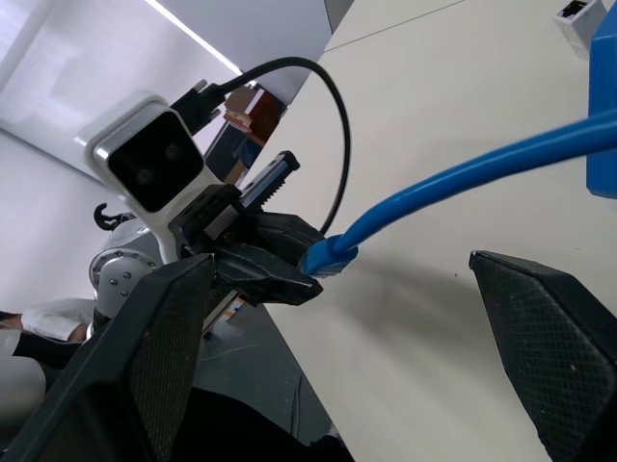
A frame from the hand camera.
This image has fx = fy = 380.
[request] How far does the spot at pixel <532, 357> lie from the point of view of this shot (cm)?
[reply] It's 7.4 centimeters away.
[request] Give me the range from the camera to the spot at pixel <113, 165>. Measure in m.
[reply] About 0.159 meters from the camera.
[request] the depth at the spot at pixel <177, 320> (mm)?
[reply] About 75 millimeters.
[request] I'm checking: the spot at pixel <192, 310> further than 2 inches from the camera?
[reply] Yes.
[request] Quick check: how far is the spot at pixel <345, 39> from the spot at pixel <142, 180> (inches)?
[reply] It's about 22.0 inches.
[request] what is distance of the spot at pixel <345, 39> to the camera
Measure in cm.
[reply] Looks like 62.5 centimeters.
